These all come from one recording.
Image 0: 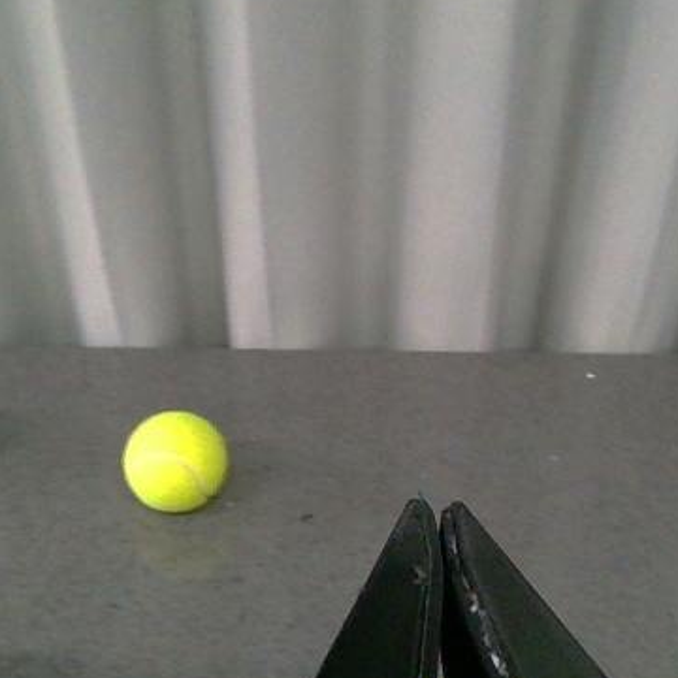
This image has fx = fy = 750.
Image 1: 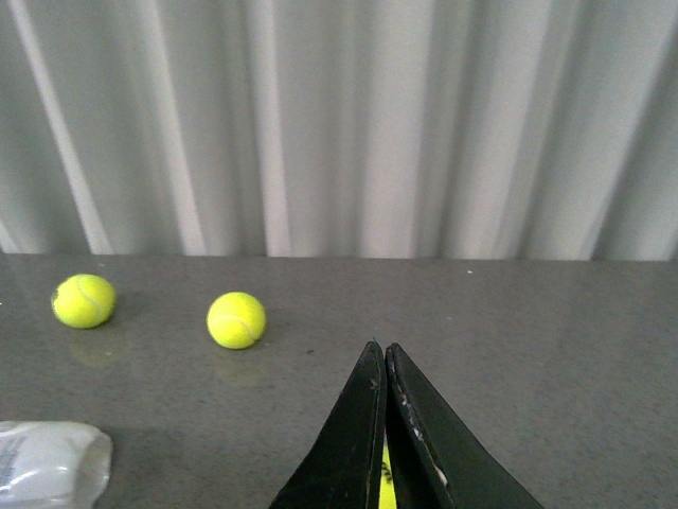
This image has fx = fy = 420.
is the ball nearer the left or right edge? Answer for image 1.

left

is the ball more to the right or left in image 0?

left

